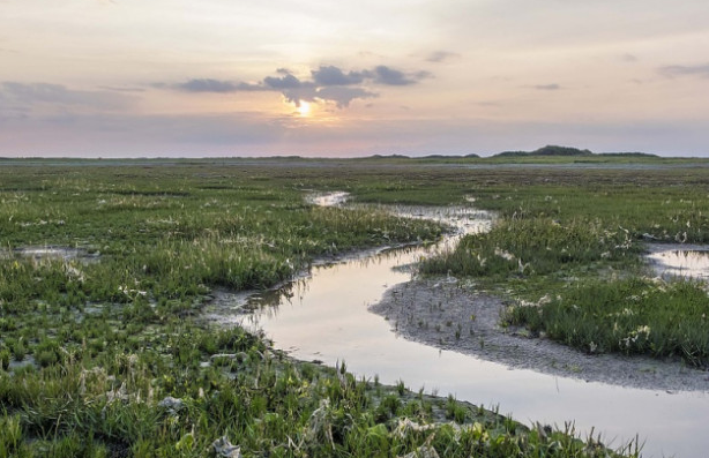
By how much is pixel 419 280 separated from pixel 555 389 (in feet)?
26.6

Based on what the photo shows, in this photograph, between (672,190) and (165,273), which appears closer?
(165,273)

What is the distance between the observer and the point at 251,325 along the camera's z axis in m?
12.6

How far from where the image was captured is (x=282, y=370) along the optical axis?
910 cm

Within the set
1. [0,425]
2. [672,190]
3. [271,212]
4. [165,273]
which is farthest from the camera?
[672,190]

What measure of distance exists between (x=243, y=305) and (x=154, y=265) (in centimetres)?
381

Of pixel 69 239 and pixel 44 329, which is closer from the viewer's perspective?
pixel 44 329

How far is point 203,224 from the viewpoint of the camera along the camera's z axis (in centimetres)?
2525

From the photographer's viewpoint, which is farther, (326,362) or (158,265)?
(158,265)

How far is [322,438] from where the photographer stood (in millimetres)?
6121

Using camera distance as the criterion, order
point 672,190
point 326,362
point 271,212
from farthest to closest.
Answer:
point 672,190, point 271,212, point 326,362

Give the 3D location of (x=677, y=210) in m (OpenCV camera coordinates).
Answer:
(15.86, -0.93, 28.56)

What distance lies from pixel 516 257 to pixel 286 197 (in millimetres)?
25471

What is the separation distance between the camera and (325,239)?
22.7 m

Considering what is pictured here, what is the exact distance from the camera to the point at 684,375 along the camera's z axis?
887cm

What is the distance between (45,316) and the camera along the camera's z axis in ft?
39.5

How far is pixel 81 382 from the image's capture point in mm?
7030

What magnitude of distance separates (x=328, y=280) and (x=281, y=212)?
13.8 metres

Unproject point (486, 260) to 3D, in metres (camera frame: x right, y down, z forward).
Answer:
(4.00, 0.94, 17.97)

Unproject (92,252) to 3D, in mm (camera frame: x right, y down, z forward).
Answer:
(-8256, 764, 19916)

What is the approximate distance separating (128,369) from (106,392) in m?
1.52

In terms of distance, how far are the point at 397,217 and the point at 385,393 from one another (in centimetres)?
2131

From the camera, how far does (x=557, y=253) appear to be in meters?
18.8
